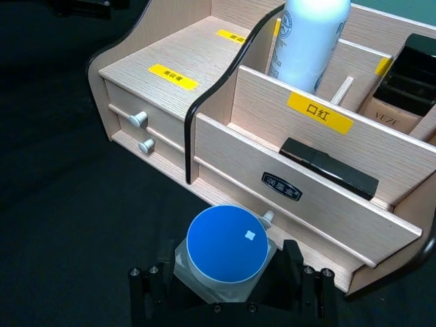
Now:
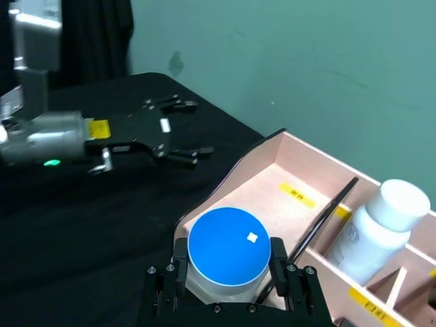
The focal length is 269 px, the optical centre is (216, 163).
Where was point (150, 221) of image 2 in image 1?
[80, 101]
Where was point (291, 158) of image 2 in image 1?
[227, 0]
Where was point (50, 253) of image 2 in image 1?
out of view
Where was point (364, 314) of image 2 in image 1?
[306, 120]
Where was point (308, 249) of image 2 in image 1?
[242, 66]
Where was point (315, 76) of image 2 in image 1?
out of view
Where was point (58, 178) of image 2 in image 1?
out of view
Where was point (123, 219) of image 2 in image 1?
[47, 103]
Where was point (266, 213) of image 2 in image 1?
[199, 54]
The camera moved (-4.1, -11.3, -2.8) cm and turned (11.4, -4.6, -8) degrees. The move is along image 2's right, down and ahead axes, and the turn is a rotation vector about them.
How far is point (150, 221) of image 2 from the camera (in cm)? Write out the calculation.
Same point in image 1: (80, 101)
Lens distortion: small
Corrected for the turn = (80, 101) rotated by (-11.4, 4.6, 8) degrees = (115, 141)
Shift in y = 141 - 221 = -80 px
Pixels from centre = 141 - 163 = -22 px
Depth = (focal length * move down - pixels from centre * move ahead) / shift = (269 * (-11.3) - (-22) * (-2.8)) / (-80) = (-3039.7 - 61.6) / (-80) = -3101.3 / (-80) = 38.8 cm
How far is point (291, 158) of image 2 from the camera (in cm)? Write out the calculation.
Same point in image 1: (227, 0)
Lens distortion: small
Corrected for the turn = (227, 0) rotated by (-11.4, 4.6, 8) degrees = (264, 69)
Shift in y = 69 - 158 = -89 px
Pixels from centre = 69 - 163 = -94 px
Depth = (focal length * move down - pixels from centre * move ahead) / shift = (269 * (-11.3) - (-94) * (-2.8)) / (-89) = (-3039.7 - 263.2) / (-89) = -3302.9 / (-89) = 37.1 cm
